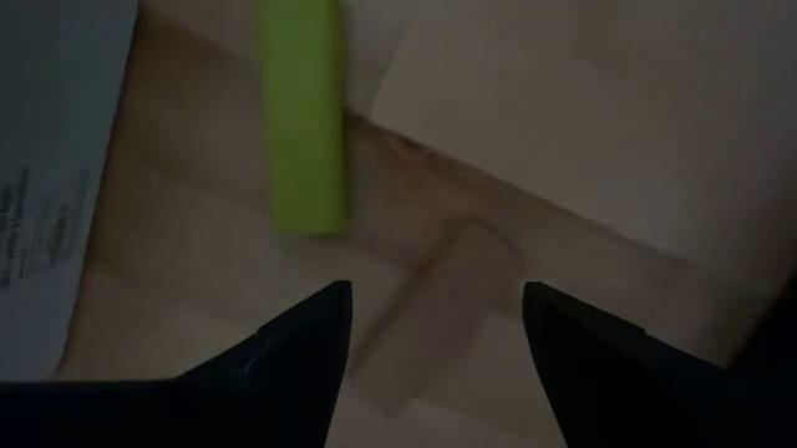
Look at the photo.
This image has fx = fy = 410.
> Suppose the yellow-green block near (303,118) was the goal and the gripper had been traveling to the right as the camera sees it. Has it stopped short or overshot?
overshot
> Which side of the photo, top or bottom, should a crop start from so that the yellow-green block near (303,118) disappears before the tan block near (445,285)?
top
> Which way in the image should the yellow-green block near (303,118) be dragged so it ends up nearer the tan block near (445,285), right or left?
right
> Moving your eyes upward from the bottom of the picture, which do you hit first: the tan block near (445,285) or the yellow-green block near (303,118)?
the tan block
